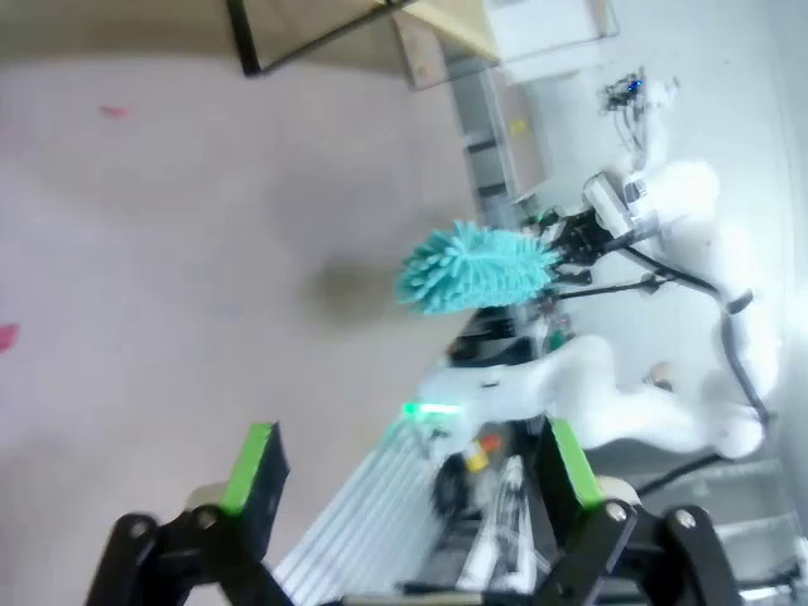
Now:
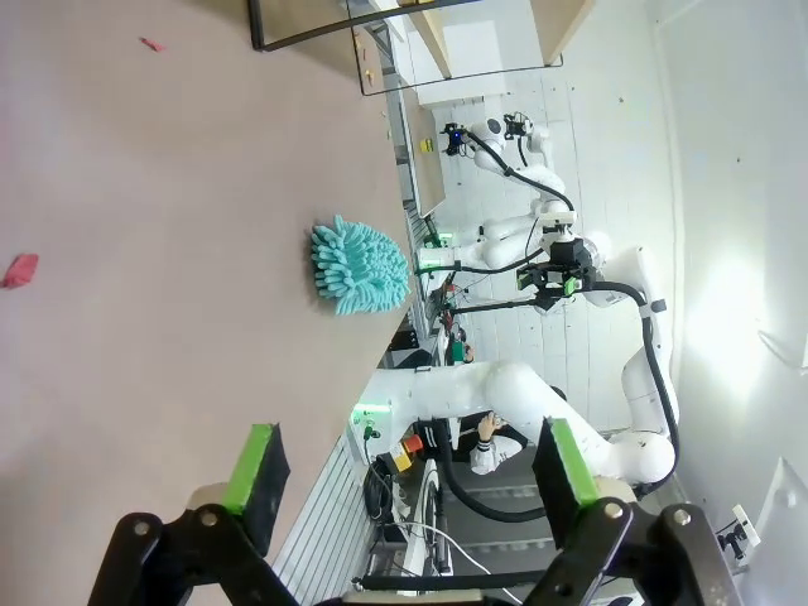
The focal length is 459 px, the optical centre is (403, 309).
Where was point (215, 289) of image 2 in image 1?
[203, 326]
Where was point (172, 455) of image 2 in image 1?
[153, 478]
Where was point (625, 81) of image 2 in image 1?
[722, 49]
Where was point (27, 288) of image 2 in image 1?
[9, 352]
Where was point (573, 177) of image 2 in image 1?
[678, 152]
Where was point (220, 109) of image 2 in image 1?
[205, 149]
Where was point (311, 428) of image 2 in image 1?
[327, 445]
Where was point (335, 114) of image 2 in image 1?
[369, 119]
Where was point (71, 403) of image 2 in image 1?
[53, 438]
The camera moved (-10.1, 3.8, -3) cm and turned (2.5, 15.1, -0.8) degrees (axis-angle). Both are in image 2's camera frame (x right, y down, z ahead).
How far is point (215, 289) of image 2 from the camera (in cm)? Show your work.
Match in image 1: (203, 326)
Lens distortion: too large to triangulate
Depth by eye: about 30.8 cm
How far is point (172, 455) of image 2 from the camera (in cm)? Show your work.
Match in image 1: (153, 478)
Lens distortion: too large to triangulate
Depth by eye: about 24.0 cm
